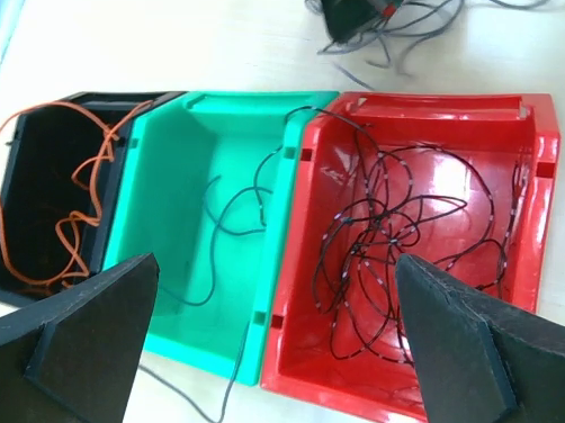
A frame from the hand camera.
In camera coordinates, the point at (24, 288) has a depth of 33.2 cm.
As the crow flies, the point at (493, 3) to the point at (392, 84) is 8.1 cm.
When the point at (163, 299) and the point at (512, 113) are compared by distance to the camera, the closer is the point at (512, 113).
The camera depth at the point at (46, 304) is 10.2 cm.
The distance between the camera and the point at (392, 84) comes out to 30.1 cm.
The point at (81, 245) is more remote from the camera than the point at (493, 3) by 8.7 cm.
